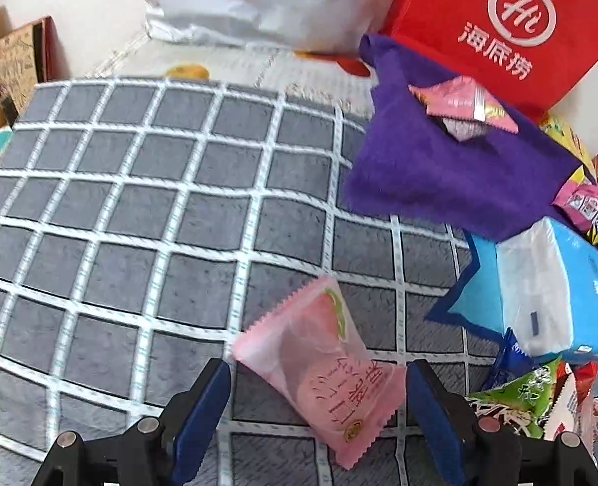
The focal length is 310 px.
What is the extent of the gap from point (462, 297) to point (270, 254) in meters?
0.118

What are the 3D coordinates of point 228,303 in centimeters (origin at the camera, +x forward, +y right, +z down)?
(13.6, -3.3, 2.7)

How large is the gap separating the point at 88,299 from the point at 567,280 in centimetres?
25.7

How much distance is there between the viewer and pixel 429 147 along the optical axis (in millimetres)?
172

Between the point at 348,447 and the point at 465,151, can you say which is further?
the point at 465,151

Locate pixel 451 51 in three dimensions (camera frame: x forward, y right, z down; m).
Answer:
(0.262, 0.163, -0.223)

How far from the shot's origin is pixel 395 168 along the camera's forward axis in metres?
0.158

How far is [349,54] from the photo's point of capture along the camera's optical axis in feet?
0.975

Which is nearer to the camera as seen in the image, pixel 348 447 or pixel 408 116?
pixel 348 447

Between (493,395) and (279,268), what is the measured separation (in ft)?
0.408

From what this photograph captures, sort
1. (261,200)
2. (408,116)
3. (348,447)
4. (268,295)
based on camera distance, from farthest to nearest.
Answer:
(408,116), (261,200), (268,295), (348,447)

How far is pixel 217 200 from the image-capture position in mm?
162

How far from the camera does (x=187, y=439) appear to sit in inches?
2.64

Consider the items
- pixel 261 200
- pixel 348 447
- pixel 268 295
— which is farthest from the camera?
pixel 261 200

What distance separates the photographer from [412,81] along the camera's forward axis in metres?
0.273

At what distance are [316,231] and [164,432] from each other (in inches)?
4.80

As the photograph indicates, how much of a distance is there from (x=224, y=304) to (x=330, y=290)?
0.161 feet

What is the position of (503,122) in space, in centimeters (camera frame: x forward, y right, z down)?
(20.1, 16.8, -10.9)

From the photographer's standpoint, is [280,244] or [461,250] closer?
[280,244]

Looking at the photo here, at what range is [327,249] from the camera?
0.159m

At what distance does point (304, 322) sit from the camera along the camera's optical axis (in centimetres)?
11.9

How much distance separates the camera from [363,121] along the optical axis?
0.714 feet

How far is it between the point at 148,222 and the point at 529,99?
1.372ft
